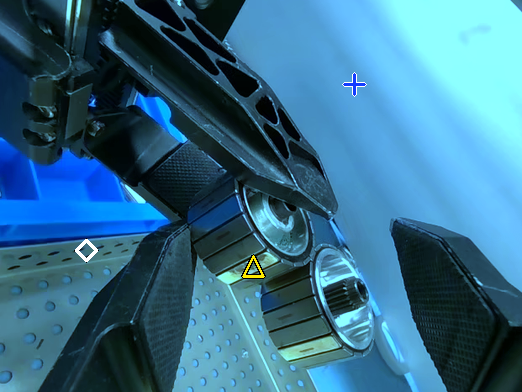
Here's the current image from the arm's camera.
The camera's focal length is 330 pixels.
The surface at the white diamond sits 21 centimetres from the camera.
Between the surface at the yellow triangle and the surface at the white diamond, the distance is 16 centimetres.
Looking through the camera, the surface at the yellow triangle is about 10 centimetres away.
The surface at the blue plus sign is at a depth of 61 centimetres.
